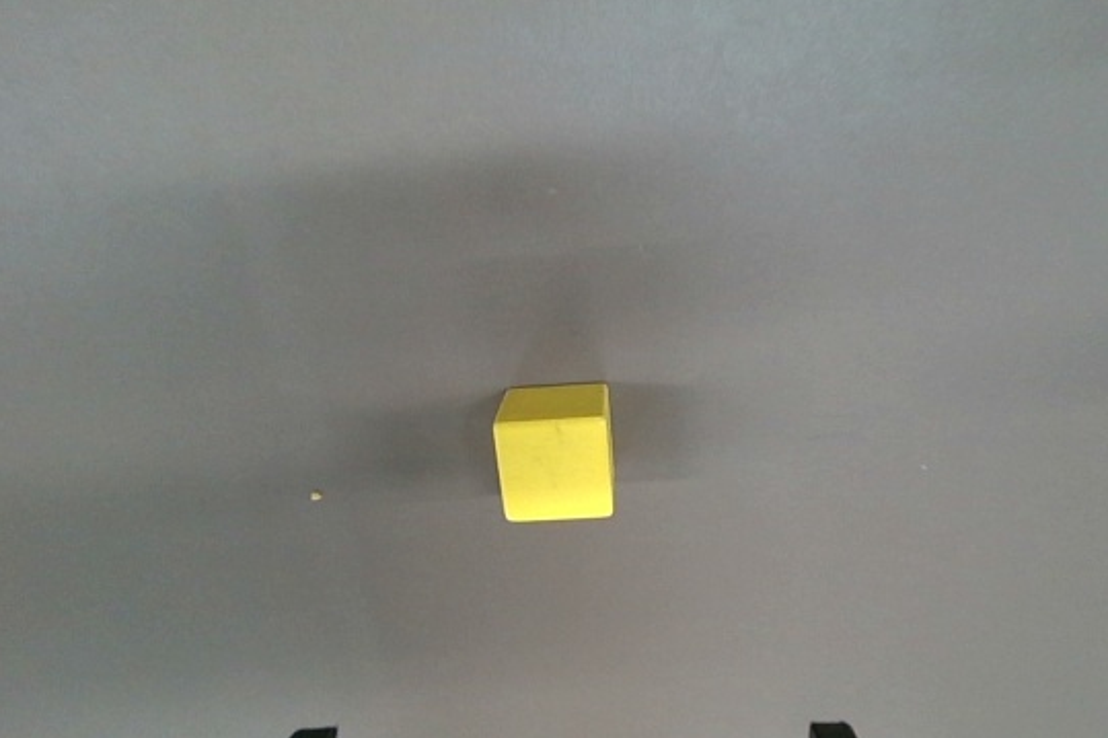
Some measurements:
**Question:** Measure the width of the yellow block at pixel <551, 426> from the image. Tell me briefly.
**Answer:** Something like 50 mm.

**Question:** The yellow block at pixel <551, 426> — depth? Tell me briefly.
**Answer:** Roughly 338 mm from the viewpoint.

